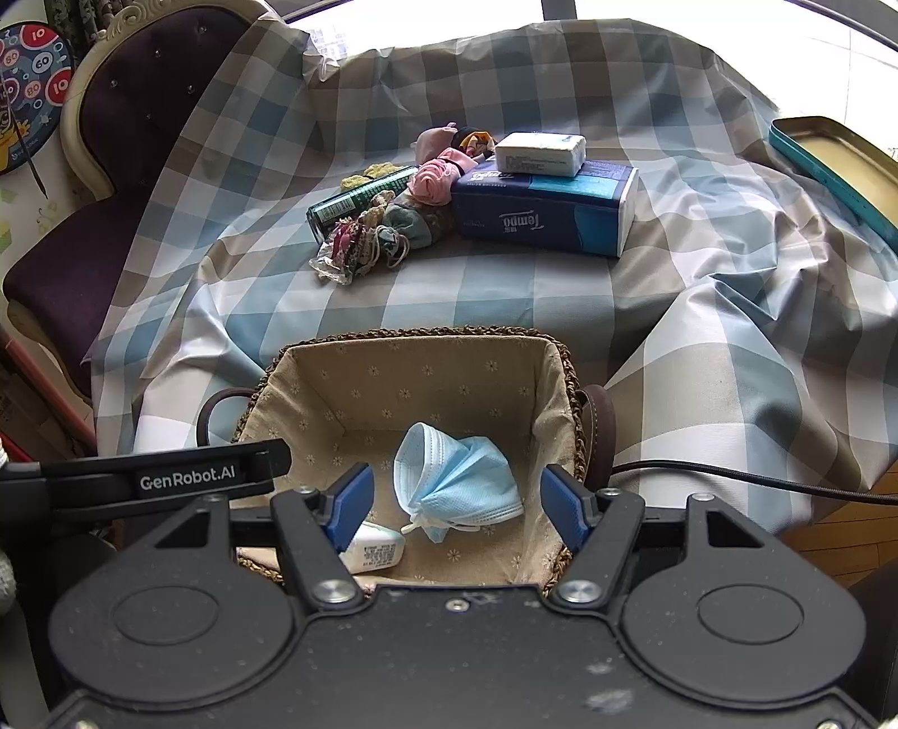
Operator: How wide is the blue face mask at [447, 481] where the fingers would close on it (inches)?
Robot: Something like 3.2 in.
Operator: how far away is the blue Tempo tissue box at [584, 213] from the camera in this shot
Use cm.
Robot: About 32.6 cm from the camera.
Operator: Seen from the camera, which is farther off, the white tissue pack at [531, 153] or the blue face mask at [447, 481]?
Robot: The white tissue pack is further.
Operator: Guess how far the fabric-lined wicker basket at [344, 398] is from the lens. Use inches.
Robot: Depth: 14.1 in.
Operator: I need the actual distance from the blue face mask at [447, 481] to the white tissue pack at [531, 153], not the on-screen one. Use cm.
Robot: I get 28.4 cm.
